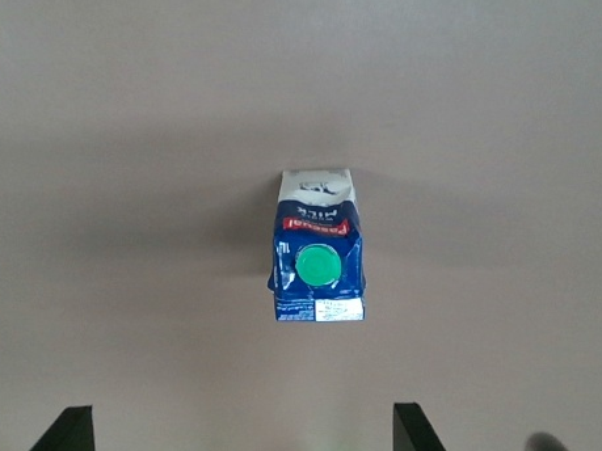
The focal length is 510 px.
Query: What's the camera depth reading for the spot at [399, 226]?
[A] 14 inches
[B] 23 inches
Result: [B] 23 inches
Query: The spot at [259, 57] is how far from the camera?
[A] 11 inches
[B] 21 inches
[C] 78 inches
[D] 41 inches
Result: [B] 21 inches
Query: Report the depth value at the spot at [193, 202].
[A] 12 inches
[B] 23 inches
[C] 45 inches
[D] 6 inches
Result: [B] 23 inches
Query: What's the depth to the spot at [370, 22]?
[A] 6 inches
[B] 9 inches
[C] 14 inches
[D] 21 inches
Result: [D] 21 inches
